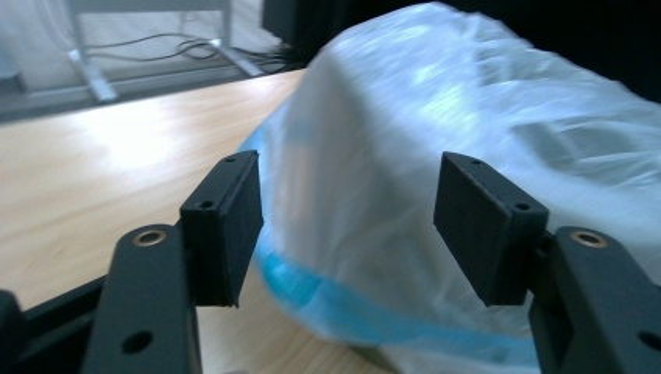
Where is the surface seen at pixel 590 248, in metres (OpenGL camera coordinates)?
(0.052, -0.012, -0.067)

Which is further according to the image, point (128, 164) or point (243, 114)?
point (243, 114)

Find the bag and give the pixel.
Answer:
(435,156)

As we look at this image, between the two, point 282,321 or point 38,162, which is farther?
point 38,162

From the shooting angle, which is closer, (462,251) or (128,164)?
(462,251)

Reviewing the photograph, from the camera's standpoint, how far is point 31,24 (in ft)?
5.952

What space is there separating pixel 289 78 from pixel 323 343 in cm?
45.6

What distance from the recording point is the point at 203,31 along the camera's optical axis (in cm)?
223.5

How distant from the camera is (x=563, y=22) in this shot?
1057mm

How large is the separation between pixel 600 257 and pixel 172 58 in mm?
2182

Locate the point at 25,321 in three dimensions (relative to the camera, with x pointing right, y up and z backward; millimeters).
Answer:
(-54, -24, -60)

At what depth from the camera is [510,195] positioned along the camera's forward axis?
0.081 meters

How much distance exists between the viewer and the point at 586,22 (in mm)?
1019

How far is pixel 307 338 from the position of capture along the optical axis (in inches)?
10.23

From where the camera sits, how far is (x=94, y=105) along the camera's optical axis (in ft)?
4.709

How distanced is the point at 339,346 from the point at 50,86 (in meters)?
1.789

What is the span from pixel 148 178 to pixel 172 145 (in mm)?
61

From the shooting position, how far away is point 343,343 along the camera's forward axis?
26.2cm
